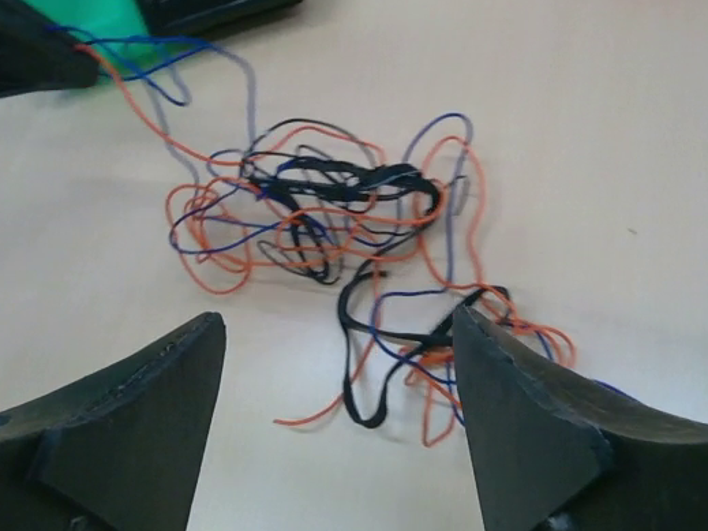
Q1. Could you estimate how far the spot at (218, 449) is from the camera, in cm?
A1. 28.7 centimetres

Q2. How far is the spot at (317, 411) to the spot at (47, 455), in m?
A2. 0.221 metres

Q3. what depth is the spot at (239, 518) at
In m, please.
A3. 0.272 metres

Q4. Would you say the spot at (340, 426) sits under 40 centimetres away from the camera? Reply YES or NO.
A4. YES

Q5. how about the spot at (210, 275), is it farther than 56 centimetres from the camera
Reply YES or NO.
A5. NO

